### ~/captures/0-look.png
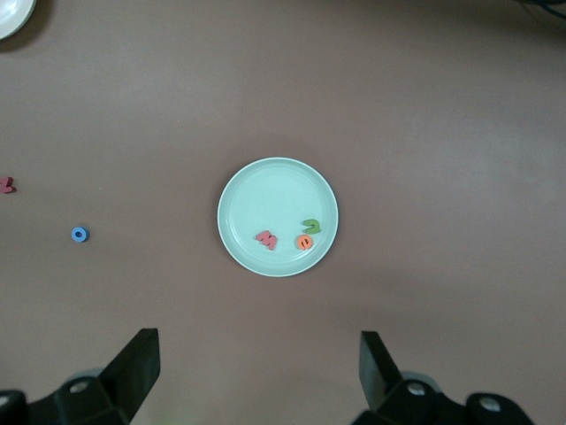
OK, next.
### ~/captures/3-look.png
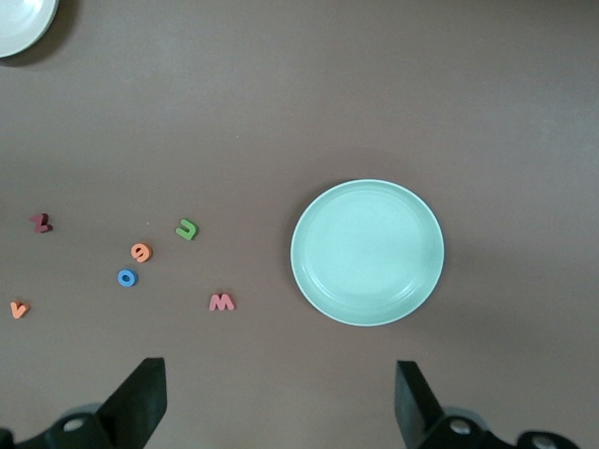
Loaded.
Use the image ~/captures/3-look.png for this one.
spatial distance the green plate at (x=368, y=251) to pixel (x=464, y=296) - 15 centimeters
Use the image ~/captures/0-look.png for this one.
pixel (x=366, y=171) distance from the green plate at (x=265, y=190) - 17 centimeters
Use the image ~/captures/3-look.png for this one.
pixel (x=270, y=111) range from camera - 50 centimeters
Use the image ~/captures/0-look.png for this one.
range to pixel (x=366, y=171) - 58 centimeters
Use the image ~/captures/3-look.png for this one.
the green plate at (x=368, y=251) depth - 52 centimeters
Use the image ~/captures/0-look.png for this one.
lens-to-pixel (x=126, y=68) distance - 54 centimeters
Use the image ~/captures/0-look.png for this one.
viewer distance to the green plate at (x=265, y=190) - 57 centimeters
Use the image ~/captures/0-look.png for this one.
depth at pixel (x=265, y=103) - 56 centimeters
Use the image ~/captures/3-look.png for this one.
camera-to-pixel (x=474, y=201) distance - 50 centimeters
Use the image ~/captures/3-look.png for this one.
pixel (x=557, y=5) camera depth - 45 centimeters
